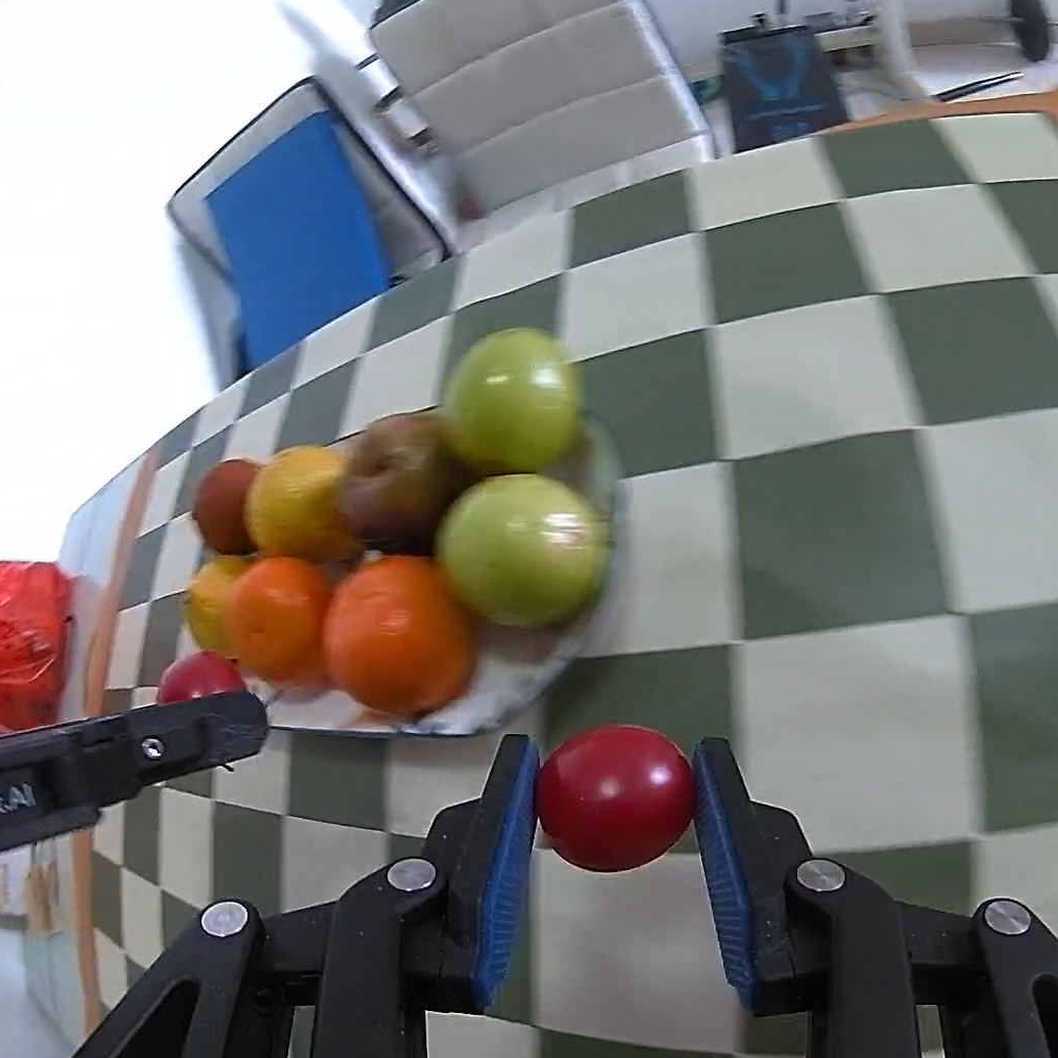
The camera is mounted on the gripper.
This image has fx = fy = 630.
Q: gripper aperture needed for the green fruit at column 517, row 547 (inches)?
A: roughly 2.4 inches
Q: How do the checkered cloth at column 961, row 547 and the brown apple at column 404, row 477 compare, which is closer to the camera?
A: The checkered cloth, I think.
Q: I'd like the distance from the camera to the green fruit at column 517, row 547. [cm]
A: 20.4 centimetres or so.
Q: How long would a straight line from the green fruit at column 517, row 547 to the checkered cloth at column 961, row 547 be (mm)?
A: About 154 millimetres apart.
